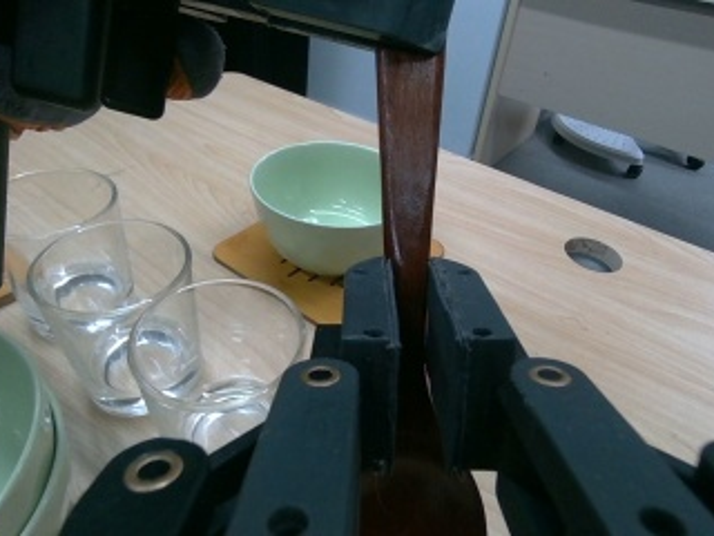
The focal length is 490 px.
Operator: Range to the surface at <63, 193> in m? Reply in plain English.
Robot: Around 0.307m.
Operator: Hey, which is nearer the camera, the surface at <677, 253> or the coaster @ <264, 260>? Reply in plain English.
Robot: Pretty sure it's the coaster @ <264, 260>.
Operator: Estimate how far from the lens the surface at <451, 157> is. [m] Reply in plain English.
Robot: Roughly 0.543m from the viewpoint.
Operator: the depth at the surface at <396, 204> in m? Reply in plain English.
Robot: 0.093m from the camera.
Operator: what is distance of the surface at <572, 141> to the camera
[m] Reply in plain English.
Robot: Its depth is about 1.915m.
